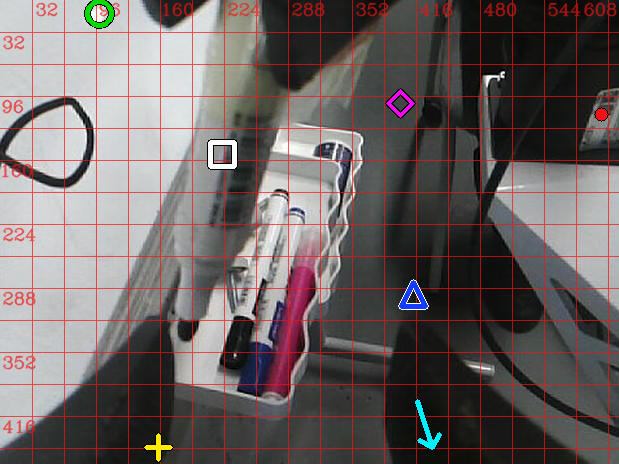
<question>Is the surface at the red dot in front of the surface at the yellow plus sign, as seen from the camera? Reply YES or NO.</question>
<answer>NO</answer>
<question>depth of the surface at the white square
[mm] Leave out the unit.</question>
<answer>112</answer>
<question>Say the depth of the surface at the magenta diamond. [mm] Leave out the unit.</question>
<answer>1549</answer>
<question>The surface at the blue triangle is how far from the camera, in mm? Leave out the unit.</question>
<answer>1237</answer>
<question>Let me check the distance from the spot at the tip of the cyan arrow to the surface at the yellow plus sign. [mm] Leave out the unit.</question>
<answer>44</answer>
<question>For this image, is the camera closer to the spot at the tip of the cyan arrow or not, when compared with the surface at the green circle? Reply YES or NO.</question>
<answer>YES</answer>
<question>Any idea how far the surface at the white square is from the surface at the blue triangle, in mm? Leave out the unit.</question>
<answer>1152</answer>
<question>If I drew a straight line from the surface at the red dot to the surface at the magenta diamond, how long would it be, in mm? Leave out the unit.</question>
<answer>1183</answer>
